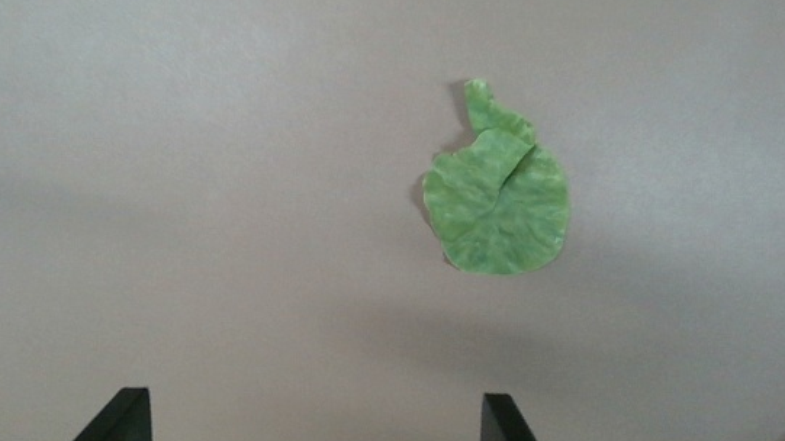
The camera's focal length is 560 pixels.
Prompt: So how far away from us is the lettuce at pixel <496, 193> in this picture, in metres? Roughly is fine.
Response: 0.43 m

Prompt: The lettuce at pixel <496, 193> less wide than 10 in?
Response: yep

